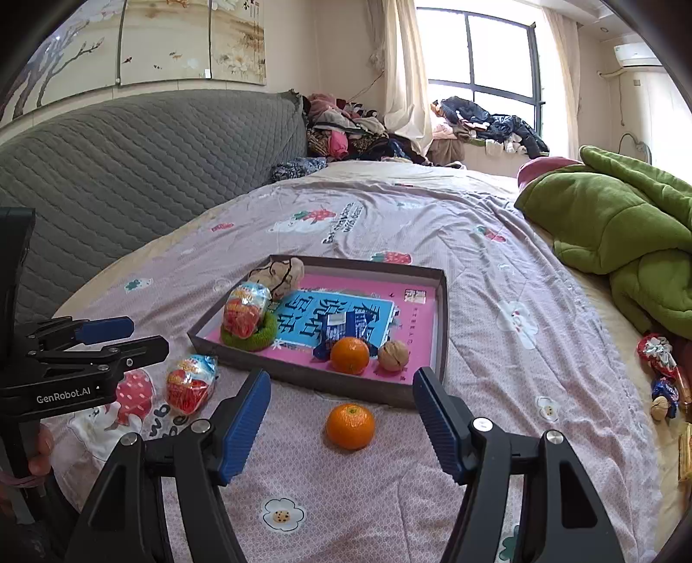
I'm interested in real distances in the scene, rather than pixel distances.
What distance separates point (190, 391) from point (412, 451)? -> ~21.2 cm
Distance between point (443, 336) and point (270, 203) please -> ~72.7 cm
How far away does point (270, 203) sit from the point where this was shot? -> ~80.7 cm
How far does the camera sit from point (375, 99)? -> ~205.5 cm
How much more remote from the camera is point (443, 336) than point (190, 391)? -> ~6.8 cm
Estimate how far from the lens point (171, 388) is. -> ~21.3 cm
